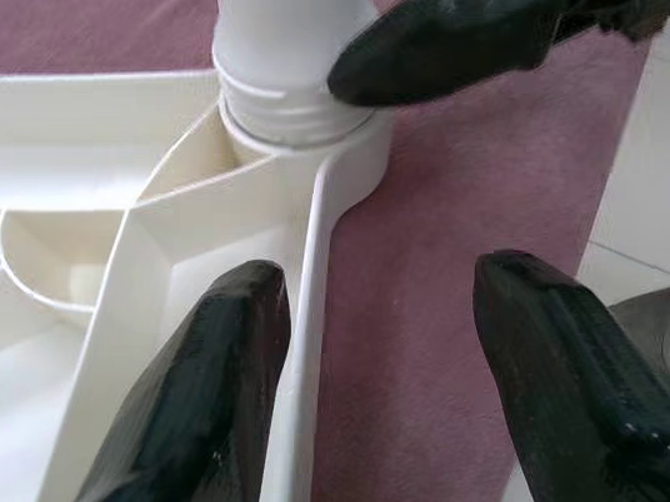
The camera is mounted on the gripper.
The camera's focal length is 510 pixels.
How far do you reckon the spot at pixel [333, 304] is from the spot at pixel [456, 455], in centimeters?
=> 5.3 cm.
Depth estimate for the spot at pixel [325, 436], please. Give it in centimeters.
=> 13.3 cm.
Please give distance of the spot at pixel [524, 314] from the spot at pixel [88, 311]. Give it in centimeters.
=> 12.4 cm.
Any idea how far the spot at pixel [286, 327] is from the spot at pixel [325, 436], in centimeters?
=> 3.6 cm.
For this image, determine the depth of the spot at pixel [286, 327]. Give it in centimeters.
=> 11.6 cm.
22 cm: is the spot at pixel [384, 28] farther than that from the camera? Answer yes or no.
=> No.
